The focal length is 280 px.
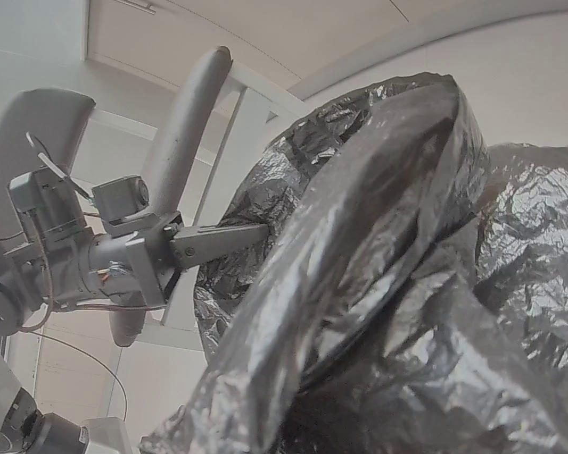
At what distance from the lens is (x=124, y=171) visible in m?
0.899

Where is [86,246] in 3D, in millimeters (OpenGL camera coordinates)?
(-155, -8, -183)

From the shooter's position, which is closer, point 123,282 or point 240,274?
point 123,282

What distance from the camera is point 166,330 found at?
0.960ft

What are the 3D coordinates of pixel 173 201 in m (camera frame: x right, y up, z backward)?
(-0.111, 0.029, -0.270)

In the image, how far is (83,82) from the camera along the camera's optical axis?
827mm

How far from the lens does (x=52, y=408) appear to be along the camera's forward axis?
160.9 cm

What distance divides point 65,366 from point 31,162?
2.459m

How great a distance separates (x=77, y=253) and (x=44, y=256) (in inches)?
1.06

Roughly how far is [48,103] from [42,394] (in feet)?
9.019

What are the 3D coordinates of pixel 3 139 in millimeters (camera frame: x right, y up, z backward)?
(-543, 225, -385)

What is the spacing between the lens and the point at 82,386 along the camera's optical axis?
185.2cm

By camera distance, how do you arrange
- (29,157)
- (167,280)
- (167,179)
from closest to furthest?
(167,280), (167,179), (29,157)

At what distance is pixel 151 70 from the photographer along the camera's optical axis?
912mm

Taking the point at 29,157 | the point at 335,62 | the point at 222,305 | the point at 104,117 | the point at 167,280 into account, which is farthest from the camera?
the point at 335,62

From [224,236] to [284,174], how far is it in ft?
0.204

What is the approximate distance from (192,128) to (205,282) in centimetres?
16.2

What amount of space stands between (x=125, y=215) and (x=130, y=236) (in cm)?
1.7

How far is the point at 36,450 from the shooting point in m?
0.169

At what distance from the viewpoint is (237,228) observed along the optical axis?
209 millimetres

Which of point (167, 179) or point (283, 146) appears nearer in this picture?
point (283, 146)

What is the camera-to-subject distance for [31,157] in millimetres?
416

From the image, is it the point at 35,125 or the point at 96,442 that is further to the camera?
the point at 35,125
